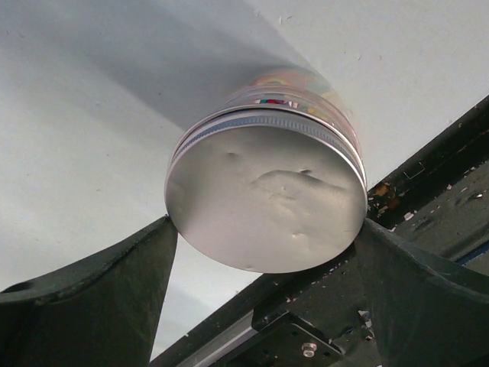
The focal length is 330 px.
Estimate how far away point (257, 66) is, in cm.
18.9
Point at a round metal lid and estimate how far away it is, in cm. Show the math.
Location: (266, 190)
Edge pixels: (169, 173), (366, 209)
Apparent size = sqrt((366 - 169)^2 + (209 - 173)^2) = 200 px
Actual size ≈ 7.7 cm
Distance from the camera = focal length * actual size / apparent size = 330 * 7.7 / 200 = 12.7 cm
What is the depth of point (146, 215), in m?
0.253
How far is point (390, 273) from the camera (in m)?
0.105
